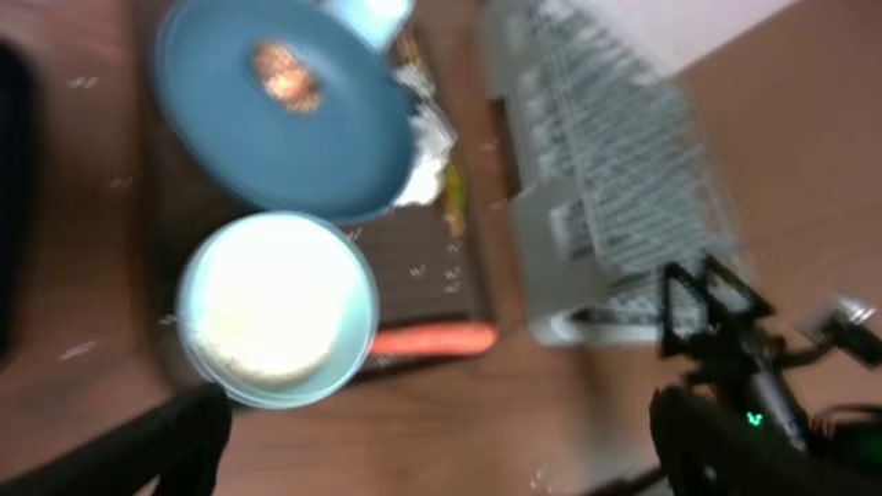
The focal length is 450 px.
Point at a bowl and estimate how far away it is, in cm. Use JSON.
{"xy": [270, 240], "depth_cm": 29.7}
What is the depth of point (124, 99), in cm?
30.1
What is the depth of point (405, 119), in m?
0.396
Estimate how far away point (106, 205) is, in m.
0.274
